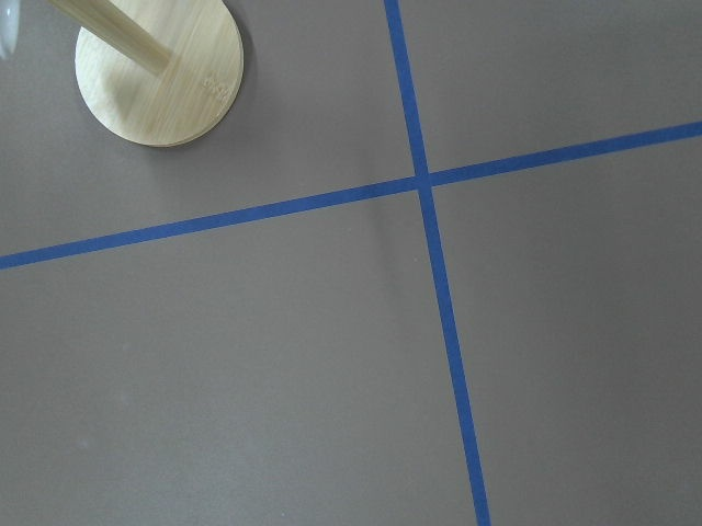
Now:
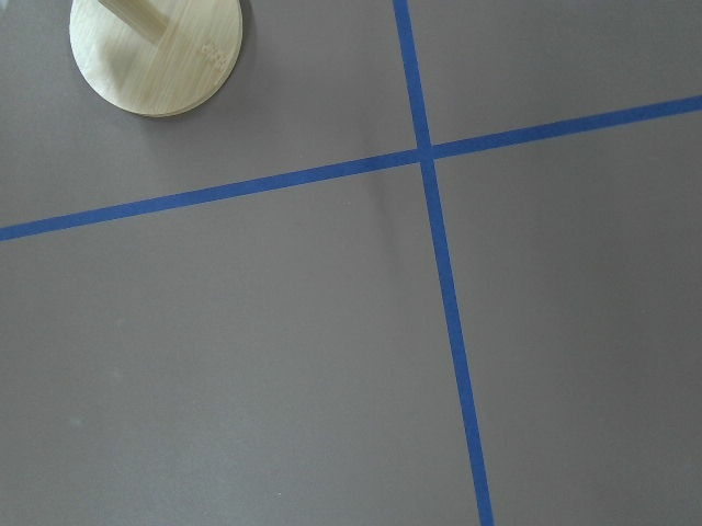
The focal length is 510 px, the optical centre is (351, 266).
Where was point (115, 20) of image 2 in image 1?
[118, 54]
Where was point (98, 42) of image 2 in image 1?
[102, 75]
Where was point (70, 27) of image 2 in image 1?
[76, 61]
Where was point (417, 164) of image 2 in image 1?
[415, 192]
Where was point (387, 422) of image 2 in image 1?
[388, 443]
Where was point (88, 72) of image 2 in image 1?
[93, 104]
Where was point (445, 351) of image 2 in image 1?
[445, 374]
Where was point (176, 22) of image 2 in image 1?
[178, 56]
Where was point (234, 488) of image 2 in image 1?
[238, 508]
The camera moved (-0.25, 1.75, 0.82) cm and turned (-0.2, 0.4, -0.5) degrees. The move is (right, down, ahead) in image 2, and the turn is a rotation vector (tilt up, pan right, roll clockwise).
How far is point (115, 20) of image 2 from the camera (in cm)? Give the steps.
In image 1: (118, 54)
Lens distortion: small
With the camera's turn undone = (118, 54) rotated by (0.2, -0.4, 0.5) degrees = (115, 49)
Shift in y = 49 - 20 = 29 px
Pixels from centre = 49 - 266 = -217 px
Depth = (focal length × move down - pixels from centre × move ahead) / shift = (510 × 1.75 - (-217) × 0.82) / 29 = (892.5 - (-177.94)) / 29 = 1070.44 / 29 = 36.9 cm
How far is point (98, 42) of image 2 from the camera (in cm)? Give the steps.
In image 1: (102, 75)
Lens distortion: small
With the camera's turn undone = (102, 75) rotated by (0.2, -0.4, 0.5) degrees = (99, 70)
Shift in y = 70 - 42 = 28 px
Pixels from centre = 70 - 266 = -196 px
Depth = (focal length × move down - pixels from centre × move ahead) / shift = (510 × 1.75 - (-196) × 0.82) / 28 = (892.5 - (-160.72)) / 28 = 1053.22 / 28 = 37.6 cm
